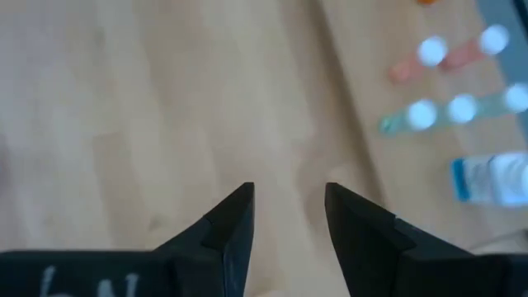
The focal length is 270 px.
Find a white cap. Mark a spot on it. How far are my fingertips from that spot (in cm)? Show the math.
Where the fingertips would meet: pixel (289, 194), depth ≈ 10.9 cm
White cap: pixel (493, 41), depth ≈ 27.2 cm
Forward = object depth - fingertip depth = 27.2 - 10.9 = 16.3 cm
Right of the fingertips ≈ 22.3 cm
Down from the fingertips ≈ -12.6 cm
Total distance = √(forward² + right² + down²) = √(16.3² + 22.3² + (-12.6)²) = 30.4 cm
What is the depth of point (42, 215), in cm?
32.1
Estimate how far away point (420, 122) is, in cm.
25.7
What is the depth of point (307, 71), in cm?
36.4
